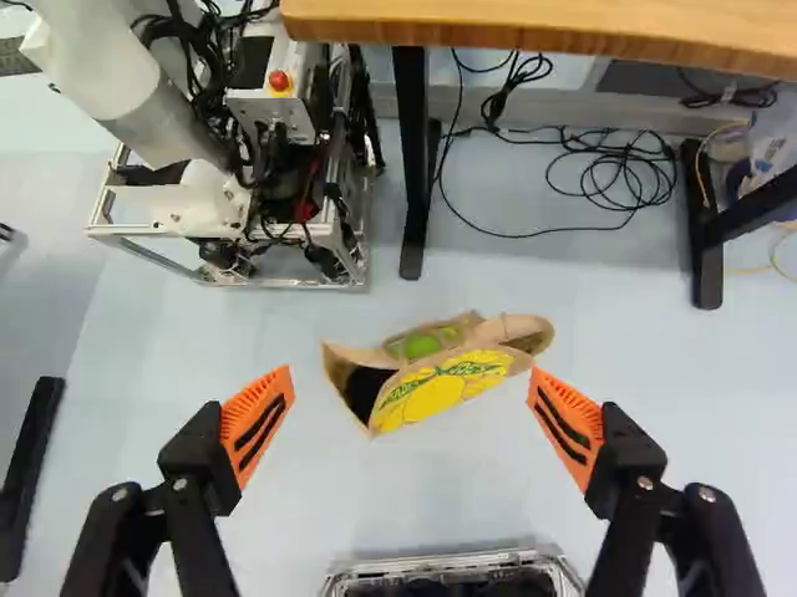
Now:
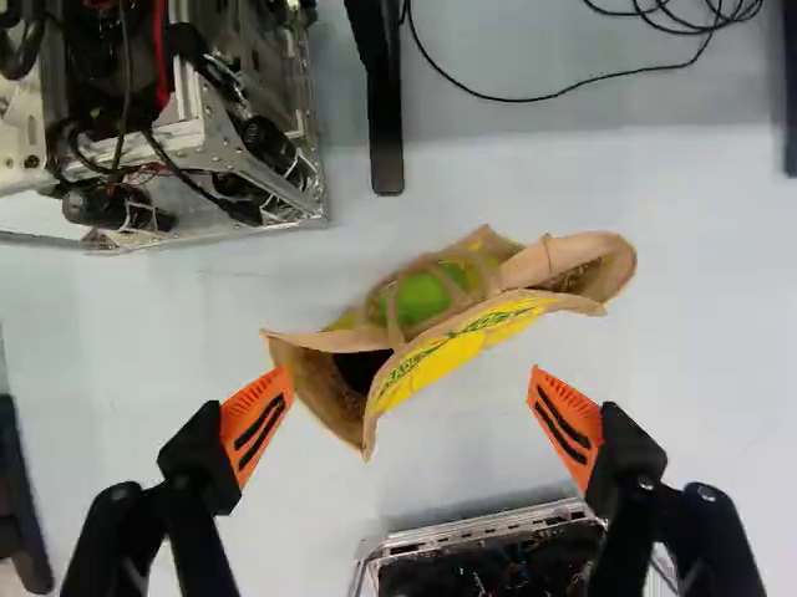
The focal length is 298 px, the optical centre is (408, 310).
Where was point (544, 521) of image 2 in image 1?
[498, 565]
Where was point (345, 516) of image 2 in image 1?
[321, 543]
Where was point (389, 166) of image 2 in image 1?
[413, 260]
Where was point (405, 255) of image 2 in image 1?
[414, 321]
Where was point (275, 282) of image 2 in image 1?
[315, 326]
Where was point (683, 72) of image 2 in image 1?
[614, 232]
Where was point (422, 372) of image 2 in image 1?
[414, 403]
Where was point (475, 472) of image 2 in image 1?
[444, 514]
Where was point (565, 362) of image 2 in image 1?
[527, 423]
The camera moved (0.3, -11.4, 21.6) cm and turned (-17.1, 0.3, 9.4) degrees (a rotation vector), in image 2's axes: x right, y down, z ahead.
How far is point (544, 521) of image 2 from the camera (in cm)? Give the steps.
In image 1: (498, 565)
Lens distortion: small
Corrected for the turn = (498, 565) rotated by (17.1, -0.3, -9.4) degrees = (509, 425)
Parallax in y = 425 - 521 = -96 px
Pixels from centre = 425 - 310 = 115 px
Depth = (focal length × move down - pixels from centre × move ahead) / parallax = (298 × (-11.4) - 115 × 21.6) / (-96) = (-3397.2 - 2484) / (-96) = -5881.2 / (-96) = 61.3 cm
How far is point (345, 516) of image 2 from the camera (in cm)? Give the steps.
In image 1: (321, 543)
Lens distortion: small
Corrected for the turn = (321, 543) rotated by (17.1, -0.3, -9.4) degrees = (360, 433)
Parallax in y = 433 - 516 = -83 px
Pixels from centre = 433 - 310 = 123 px
Depth = (focal length × move down - pixels from centre × move ahead) / parallax = (298 × (-11.4) - 123 × 21.6) / (-83) = (-3397.2 - 2656.8) / (-83) = -6054 / (-83) = 72.9 cm
